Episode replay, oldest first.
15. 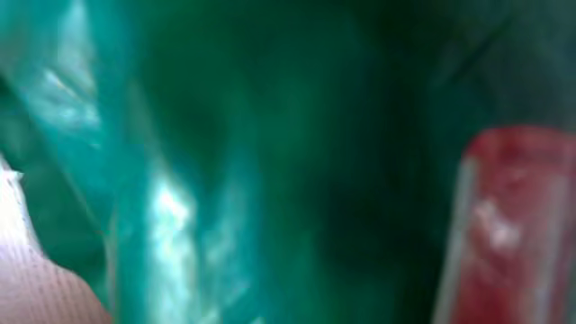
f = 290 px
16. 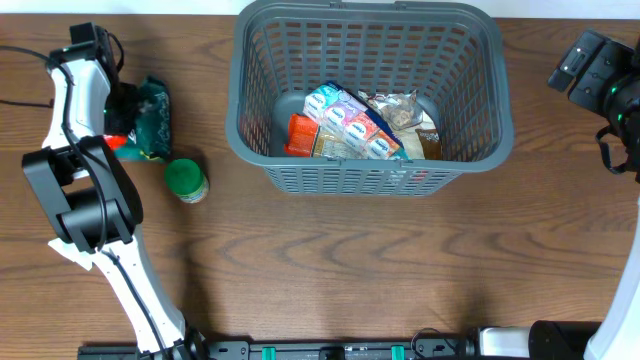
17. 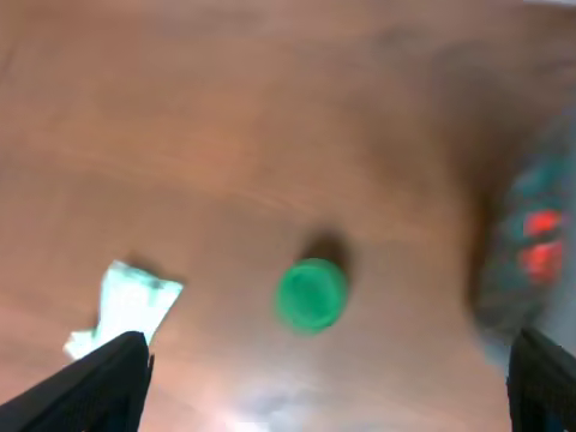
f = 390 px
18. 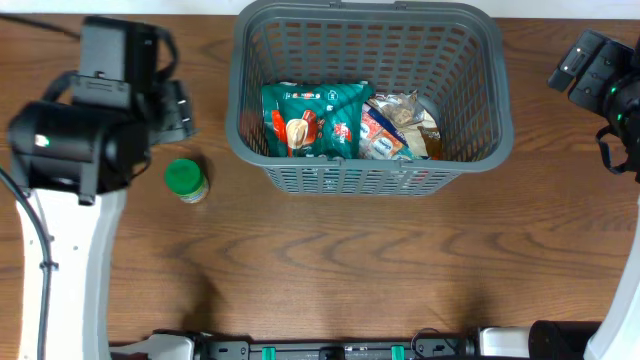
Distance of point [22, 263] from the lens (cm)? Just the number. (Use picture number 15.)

13.9

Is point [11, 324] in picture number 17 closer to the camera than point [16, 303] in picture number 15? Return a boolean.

False

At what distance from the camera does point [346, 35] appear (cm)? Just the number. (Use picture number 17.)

50.6

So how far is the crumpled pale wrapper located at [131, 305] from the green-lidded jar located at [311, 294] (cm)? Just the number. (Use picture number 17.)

23.2

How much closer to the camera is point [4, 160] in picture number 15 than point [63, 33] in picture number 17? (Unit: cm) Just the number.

44.4

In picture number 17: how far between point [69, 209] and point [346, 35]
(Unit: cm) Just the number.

42.7

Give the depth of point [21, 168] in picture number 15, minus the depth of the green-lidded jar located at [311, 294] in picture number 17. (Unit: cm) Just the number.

-23.3

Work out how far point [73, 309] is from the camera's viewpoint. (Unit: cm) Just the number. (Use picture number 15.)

14.7

